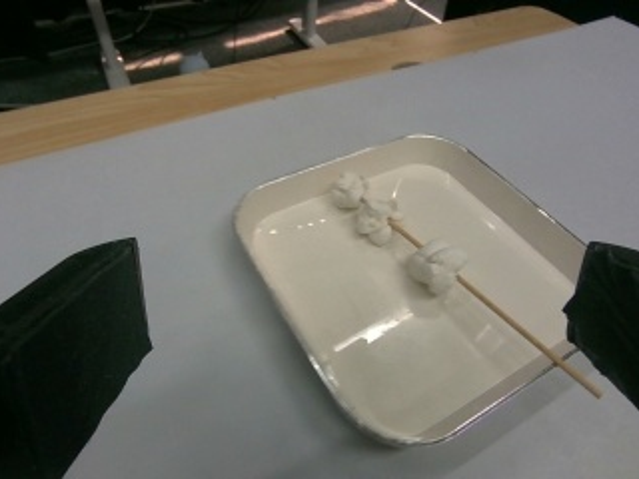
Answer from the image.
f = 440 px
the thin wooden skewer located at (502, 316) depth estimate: 20 centimeters
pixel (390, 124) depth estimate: 31 centimeters
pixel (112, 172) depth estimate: 26 centimeters
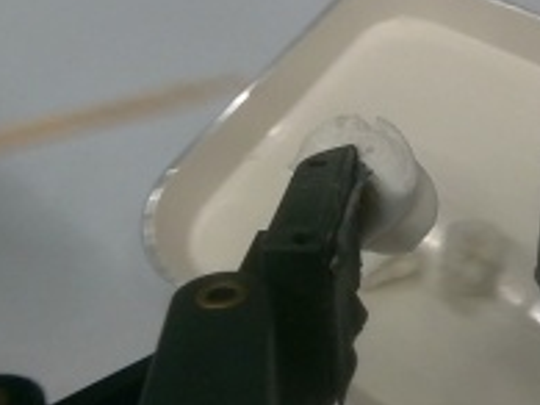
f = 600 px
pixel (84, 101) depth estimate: 26 centimeters
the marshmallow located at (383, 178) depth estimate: 12 centimeters
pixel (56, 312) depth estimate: 21 centimeters
